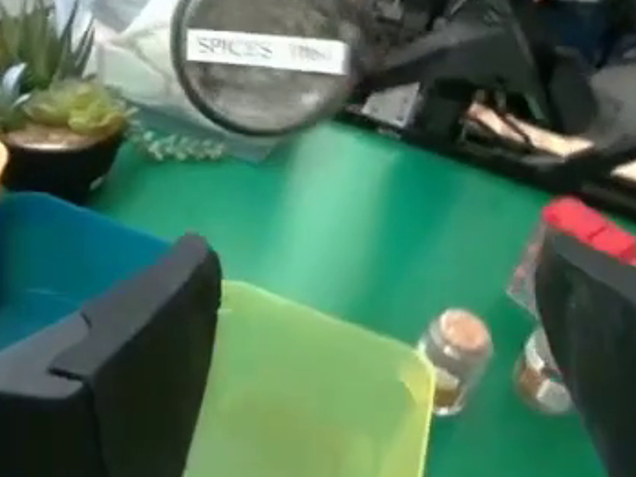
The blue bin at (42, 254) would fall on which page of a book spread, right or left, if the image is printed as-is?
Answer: Left
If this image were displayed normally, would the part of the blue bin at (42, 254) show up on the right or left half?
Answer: Left
